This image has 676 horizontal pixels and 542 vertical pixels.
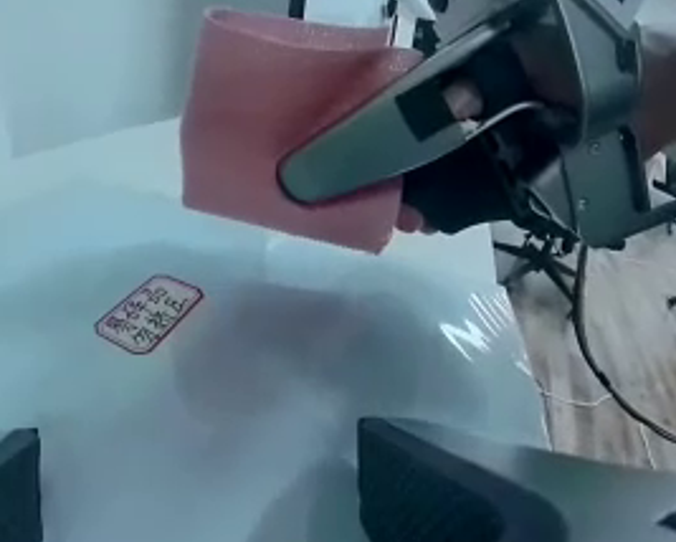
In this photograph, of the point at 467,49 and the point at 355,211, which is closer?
the point at 467,49

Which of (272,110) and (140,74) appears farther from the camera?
(140,74)

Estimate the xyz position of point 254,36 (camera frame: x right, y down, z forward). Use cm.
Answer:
(-2.6, -8.7, 12.5)

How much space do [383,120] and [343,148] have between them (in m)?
0.019

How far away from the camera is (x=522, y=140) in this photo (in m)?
0.163

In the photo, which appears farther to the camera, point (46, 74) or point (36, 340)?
point (46, 74)

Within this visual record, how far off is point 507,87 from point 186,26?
103.5cm

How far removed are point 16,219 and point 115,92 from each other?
0.734m

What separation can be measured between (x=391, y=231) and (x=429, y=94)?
0.069 meters

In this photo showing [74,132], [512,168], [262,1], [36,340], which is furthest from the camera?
[262,1]

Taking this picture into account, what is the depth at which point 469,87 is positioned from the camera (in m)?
0.135

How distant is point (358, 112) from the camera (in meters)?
0.140

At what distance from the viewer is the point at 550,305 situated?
7.690ft

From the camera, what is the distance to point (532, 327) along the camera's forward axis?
6.940ft

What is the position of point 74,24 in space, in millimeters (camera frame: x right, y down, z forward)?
(-496, -517, 555)

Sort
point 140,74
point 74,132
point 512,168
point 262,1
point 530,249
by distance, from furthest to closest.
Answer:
1. point 530,249
2. point 262,1
3. point 140,74
4. point 74,132
5. point 512,168

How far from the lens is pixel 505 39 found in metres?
0.127

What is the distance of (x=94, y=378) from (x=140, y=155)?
477 millimetres

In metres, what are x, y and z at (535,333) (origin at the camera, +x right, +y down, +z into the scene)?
(1.065, 0.327, 2.091)

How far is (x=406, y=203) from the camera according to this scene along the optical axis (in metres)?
0.188

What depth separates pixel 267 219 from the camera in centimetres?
18.0

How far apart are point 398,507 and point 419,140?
11.7 cm

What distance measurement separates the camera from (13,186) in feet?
1.085
